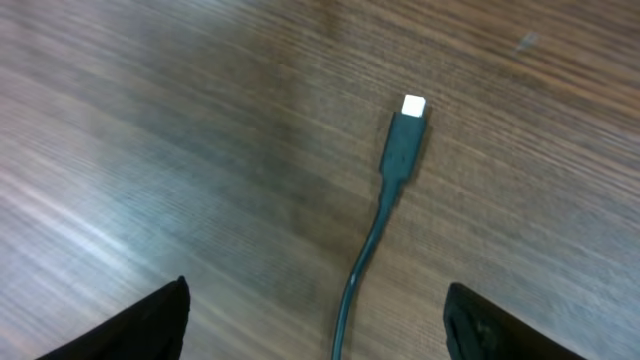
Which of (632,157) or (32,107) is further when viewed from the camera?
(32,107)

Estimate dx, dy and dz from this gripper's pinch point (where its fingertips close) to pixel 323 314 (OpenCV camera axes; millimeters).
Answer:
(3, 22, 41)

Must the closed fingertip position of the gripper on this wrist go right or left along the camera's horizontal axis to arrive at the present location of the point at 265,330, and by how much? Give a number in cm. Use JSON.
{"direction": "left", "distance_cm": 2.2}

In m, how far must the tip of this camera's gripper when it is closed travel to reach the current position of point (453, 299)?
0.038

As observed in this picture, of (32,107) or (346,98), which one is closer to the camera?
(346,98)

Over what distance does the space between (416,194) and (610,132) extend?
6.9cm

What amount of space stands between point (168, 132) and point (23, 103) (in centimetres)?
7.8

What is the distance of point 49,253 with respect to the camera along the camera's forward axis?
15.8 centimetres

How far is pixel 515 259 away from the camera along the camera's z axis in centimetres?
12.1

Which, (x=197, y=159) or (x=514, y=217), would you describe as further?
(x=197, y=159)

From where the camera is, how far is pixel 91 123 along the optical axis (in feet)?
0.488

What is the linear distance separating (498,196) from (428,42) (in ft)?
0.207

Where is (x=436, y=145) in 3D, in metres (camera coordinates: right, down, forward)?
(0.045, -0.013, 0.123)

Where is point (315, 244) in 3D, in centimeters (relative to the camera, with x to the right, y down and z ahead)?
(-0.1, 2.7, 13.4)

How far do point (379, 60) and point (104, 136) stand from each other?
0.127 m

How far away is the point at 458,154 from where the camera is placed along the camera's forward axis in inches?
4.80

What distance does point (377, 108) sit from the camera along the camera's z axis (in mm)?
126

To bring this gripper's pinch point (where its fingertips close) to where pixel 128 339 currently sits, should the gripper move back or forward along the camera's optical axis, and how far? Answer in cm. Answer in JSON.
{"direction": "back", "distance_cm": 2.9}

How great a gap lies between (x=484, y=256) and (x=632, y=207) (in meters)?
0.052

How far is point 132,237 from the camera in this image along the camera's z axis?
149 millimetres

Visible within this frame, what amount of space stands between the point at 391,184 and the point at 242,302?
82 mm

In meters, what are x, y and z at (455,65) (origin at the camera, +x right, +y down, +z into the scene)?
(0.051, -0.042, 0.120)

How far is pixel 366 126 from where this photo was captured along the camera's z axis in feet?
0.417

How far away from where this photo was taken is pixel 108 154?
5.83 inches

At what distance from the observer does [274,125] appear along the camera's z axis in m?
0.133
